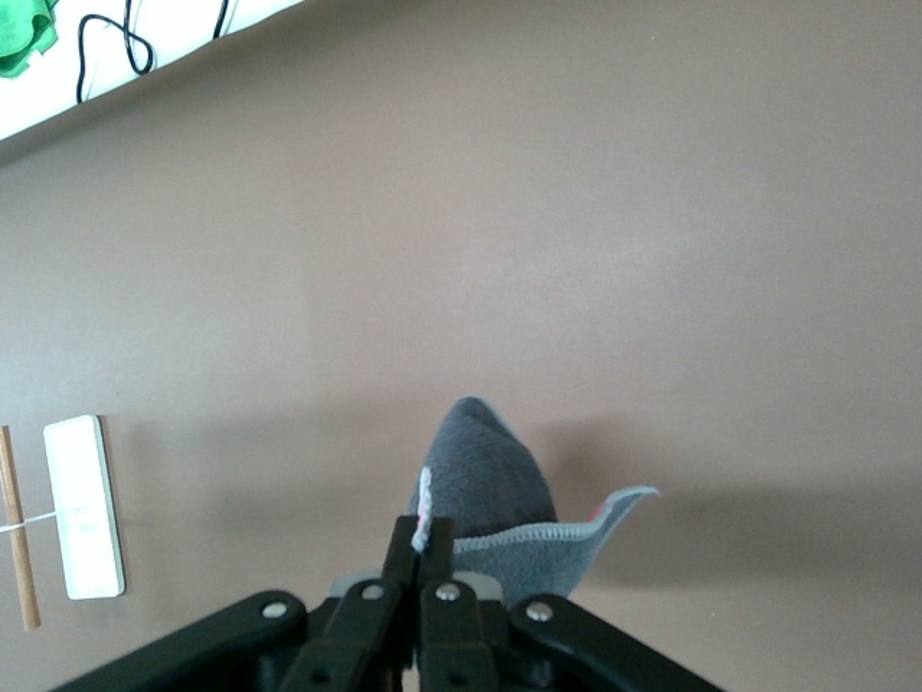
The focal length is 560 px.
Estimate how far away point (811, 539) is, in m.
0.42
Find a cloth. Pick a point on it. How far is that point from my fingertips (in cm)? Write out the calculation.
Where the fingertips would meet: pixel (428, 551), depth ≈ 16.4 cm
Cloth: pixel (487, 483), depth ≈ 21.2 cm
Forward = object depth − fingertip depth = 21.2 − 16.4 = 4.8 cm
Right of the fingertips ≈ 2.0 cm
Down from the fingertips ≈ -0.8 cm
Total distance = √(forward² + right² + down²) = √(4.8² + 2.0² + (-0.8)²) = 5.3 cm
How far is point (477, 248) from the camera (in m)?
0.53
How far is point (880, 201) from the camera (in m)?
0.40
